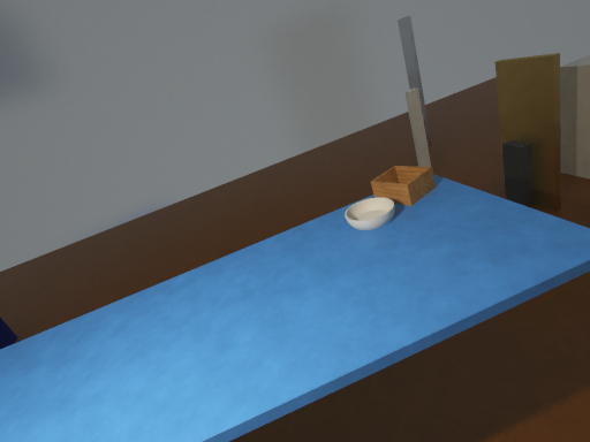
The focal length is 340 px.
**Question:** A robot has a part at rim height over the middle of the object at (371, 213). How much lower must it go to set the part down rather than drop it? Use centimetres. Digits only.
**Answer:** 4

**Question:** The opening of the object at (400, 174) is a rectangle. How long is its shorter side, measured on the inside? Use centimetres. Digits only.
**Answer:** 11

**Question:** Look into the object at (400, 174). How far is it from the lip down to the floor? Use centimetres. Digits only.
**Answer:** 6

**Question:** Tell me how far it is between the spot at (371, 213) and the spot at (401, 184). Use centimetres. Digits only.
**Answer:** 12

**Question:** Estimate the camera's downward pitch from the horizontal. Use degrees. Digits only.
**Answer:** 23

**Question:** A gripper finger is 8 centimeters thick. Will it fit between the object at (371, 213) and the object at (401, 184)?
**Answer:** No

